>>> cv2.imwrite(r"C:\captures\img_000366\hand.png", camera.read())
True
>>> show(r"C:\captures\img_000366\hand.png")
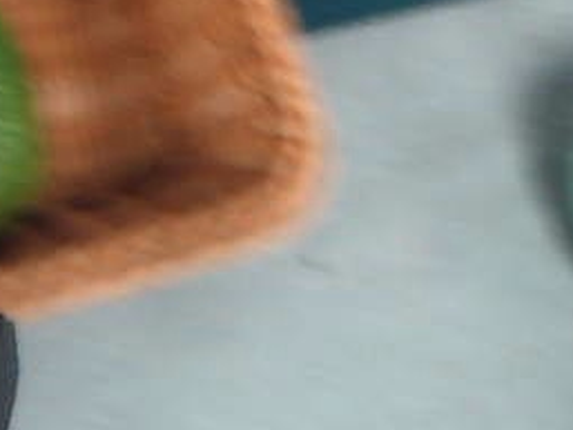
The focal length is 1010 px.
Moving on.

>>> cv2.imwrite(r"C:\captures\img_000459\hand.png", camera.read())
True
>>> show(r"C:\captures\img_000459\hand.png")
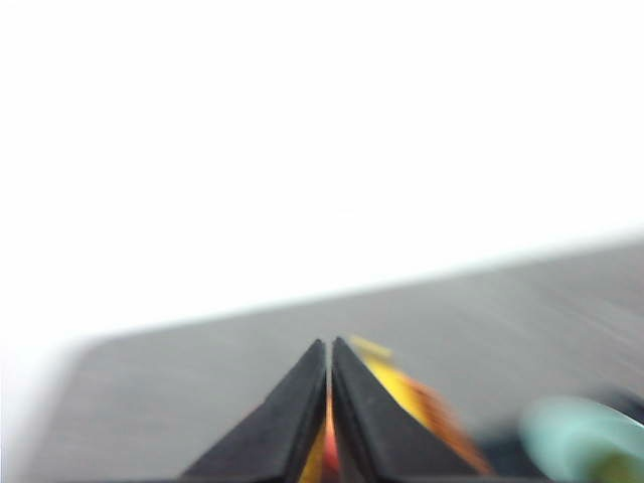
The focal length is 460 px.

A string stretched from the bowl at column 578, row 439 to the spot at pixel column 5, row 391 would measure 793 mm.
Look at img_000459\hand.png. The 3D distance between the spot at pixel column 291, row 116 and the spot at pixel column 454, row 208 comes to 348 mm.
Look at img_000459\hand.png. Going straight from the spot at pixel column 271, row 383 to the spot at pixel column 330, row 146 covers 375 mm.
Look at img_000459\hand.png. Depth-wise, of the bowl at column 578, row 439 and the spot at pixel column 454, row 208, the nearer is the bowl at column 578, row 439.
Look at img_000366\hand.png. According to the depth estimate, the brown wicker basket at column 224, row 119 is 343 mm from the camera.
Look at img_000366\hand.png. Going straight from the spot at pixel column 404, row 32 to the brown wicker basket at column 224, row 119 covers 109 mm.
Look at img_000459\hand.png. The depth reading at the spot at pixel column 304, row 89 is 696 mm.
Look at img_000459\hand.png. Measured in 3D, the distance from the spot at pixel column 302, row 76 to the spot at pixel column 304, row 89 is 17 mm.
